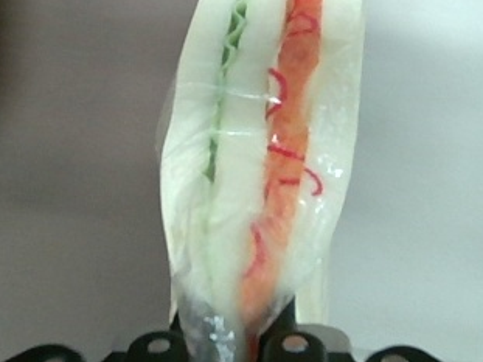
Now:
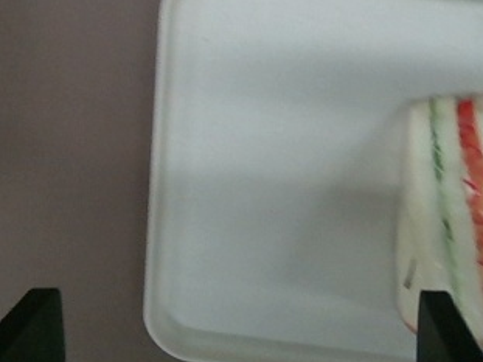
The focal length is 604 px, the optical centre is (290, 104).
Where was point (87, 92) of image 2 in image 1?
hidden
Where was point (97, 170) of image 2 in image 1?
hidden
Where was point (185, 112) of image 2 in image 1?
hidden
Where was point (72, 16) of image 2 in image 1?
out of view
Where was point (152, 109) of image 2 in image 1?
hidden
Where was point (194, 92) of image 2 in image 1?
hidden
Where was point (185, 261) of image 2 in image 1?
hidden
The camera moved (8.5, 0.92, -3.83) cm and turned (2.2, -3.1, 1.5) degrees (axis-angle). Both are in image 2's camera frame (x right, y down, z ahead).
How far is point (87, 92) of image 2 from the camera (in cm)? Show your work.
In image 1: hidden, so can't triangulate
Depth ≈ 37.7 cm
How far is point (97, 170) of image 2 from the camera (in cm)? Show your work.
In image 1: hidden, so can't triangulate
Depth ≈ 38.9 cm
